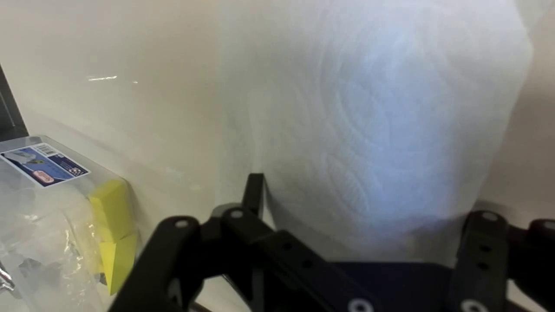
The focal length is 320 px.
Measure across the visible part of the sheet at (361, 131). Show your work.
Physical span ≈ 15.4 cm
Edge pixels: (223, 130), (505, 133)
Apparent span = sqrt((505 - 223)^2 + (133 - 130)^2) = 282 px
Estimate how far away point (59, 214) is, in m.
0.269
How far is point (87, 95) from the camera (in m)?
0.288
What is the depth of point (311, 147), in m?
0.153
